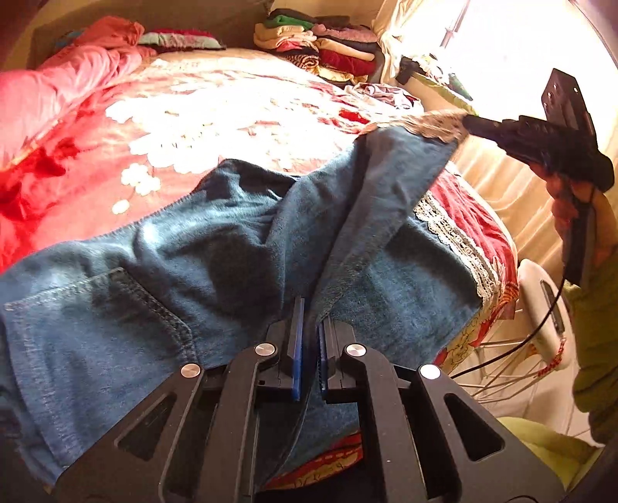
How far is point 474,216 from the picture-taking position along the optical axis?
0.351m

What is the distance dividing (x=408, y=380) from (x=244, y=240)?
11.6 centimetres

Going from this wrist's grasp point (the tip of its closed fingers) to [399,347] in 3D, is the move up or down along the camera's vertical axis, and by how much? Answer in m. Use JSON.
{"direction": "down", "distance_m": 0.041}

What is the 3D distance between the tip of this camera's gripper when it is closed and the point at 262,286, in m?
0.030

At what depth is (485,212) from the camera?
381mm

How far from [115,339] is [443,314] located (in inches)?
10.07

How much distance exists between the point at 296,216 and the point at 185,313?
96 millimetres

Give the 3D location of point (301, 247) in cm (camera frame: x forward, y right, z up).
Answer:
(15.8, -0.4, 0.0)

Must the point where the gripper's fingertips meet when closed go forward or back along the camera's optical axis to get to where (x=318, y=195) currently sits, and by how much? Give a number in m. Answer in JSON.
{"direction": "forward", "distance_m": 0.048}

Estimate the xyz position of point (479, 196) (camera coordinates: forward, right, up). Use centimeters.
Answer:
(45.6, 40.9, 12.1)

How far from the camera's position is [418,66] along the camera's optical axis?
1391 millimetres

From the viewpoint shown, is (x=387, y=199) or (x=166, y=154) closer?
(x=387, y=199)

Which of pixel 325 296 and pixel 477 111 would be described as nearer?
pixel 325 296

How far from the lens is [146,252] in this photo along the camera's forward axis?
116 millimetres

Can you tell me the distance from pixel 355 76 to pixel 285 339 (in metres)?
2.007

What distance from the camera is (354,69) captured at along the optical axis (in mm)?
1452

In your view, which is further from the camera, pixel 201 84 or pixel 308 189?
pixel 201 84

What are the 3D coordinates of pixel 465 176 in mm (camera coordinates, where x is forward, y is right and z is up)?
(1274, 1035, 466)

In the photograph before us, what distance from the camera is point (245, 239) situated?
0.471ft

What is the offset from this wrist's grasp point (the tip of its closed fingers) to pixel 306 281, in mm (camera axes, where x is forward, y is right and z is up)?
(18, -1, 13)

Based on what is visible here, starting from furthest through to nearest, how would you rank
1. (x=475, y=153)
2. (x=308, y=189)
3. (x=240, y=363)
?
(x=475, y=153) > (x=308, y=189) > (x=240, y=363)

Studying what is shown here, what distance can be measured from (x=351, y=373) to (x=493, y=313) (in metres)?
0.355

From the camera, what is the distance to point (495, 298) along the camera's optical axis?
0.269 meters

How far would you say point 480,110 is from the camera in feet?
4.136

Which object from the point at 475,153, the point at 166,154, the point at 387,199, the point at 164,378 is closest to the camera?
the point at 164,378

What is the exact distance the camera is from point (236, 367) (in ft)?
0.216

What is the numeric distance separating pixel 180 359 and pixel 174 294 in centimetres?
3.6
